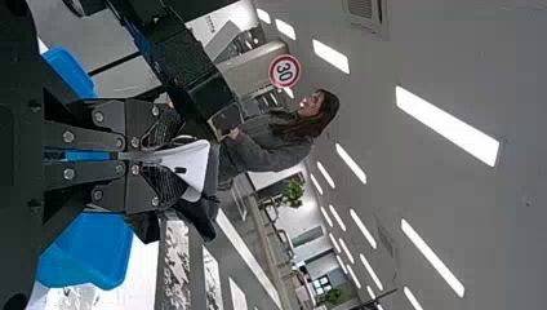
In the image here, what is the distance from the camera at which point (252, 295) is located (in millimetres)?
4160

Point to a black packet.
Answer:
[196, 216]

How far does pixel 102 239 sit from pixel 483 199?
298.6cm

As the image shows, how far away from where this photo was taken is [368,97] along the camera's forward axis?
3736 millimetres

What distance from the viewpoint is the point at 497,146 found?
209.2 centimetres

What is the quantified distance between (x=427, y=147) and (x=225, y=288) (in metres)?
2.74

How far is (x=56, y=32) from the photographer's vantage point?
2.24m

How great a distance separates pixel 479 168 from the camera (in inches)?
94.77

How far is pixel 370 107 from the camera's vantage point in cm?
376.5

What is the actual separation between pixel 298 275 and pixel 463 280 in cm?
472.8

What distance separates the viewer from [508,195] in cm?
221.7

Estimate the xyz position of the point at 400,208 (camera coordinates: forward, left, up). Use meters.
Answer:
(4.121, -1.819, -0.808)

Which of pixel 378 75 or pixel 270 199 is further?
pixel 270 199

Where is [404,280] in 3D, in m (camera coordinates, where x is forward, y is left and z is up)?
(5.037, -2.301, -2.303)

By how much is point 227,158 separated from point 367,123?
3.08 meters

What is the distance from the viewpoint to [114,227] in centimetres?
40.9

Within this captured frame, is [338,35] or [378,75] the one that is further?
[338,35]

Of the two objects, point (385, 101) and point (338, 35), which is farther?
point (338, 35)
